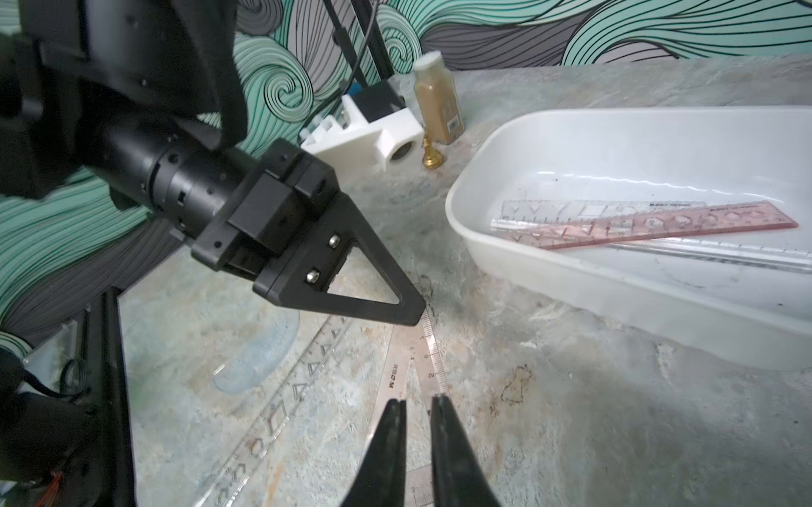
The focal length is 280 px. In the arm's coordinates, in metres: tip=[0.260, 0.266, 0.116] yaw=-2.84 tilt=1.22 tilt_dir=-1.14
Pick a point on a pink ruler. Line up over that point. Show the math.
Pink ruler: at (668, 222)
Going straight down, the gripper lands at: (477, 465)
Error right in the image ≈ 0.171 m
Error up in the image ≈ 0.140 m
Image right, in the arm's axes = (cos(yaw), sin(yaw)) = (cos(-2.84), sin(-2.84)) = (-0.955, -0.297)
Image up, in the arm's axes = (-sin(yaw), cos(yaw)) = (0.297, -0.955)
Move = error right * image right + error up * image up = 0.171 * (-0.955, -0.297) + 0.140 * (0.297, -0.955) = (-0.122, -0.184) m
New position = tip + move = (0.260, 0.266) + (-0.122, -0.184) = (0.138, 0.082) m
Length of the move = sqrt((-0.122)^2 + (-0.184)^2) = 0.221 m
Lined up before moving (within 0.02 m)? 0.221 >= 0.02, so no
